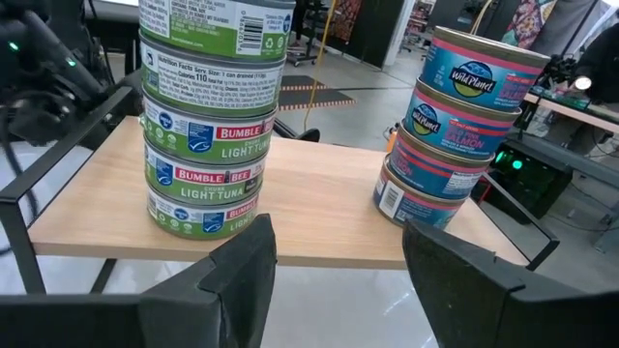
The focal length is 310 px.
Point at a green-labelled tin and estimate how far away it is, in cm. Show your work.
Pixel: (205, 139)
Edge pixels: (144, 124), (269, 141)
Size in pixels = √((269 − 144)² + (141 − 124)²) = 126 px
True size ≈ 7.2 cm
Depth = focal length × true size ÷ size in pixels = 310 × 7.2 ÷ 126 = 17.7 cm
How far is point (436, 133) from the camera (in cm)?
24.5
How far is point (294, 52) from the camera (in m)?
5.036
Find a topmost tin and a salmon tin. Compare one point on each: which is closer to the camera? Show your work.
Topmost tin: pixel (237, 29), depth ≈ 14.7 cm
Salmon tin: pixel (402, 203), depth ≈ 28.1 cm
Depths: 14.7 < 28.1
Answer: topmost tin
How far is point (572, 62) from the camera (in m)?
2.595
